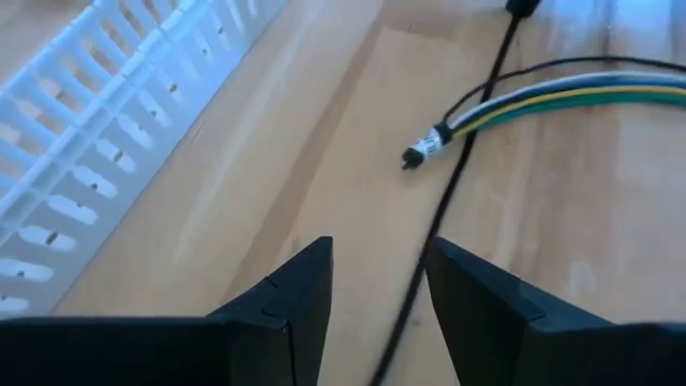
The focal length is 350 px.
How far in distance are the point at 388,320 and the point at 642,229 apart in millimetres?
117

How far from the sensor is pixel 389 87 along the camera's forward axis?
0.194 metres

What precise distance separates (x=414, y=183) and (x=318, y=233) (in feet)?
0.169

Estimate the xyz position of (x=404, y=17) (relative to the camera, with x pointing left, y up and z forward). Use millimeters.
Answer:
(-37, 111, 216)

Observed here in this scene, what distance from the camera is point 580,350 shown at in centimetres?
4.4

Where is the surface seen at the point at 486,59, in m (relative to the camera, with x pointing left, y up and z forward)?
(-0.080, 0.077, 0.196)

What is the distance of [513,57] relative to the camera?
19.5cm

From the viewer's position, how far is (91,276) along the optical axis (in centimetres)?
16.1

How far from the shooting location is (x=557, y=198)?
6.23 inches

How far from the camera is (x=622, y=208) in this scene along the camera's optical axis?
154 mm

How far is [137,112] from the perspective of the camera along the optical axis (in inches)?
6.37

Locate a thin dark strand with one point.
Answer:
(445, 204)

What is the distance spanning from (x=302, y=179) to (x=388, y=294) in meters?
0.069

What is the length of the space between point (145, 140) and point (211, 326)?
0.167 m

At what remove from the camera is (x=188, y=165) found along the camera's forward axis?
0.602 ft

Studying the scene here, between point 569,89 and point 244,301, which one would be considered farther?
point 569,89

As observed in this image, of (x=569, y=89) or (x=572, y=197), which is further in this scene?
(x=569, y=89)

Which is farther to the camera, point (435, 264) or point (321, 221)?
point (321, 221)
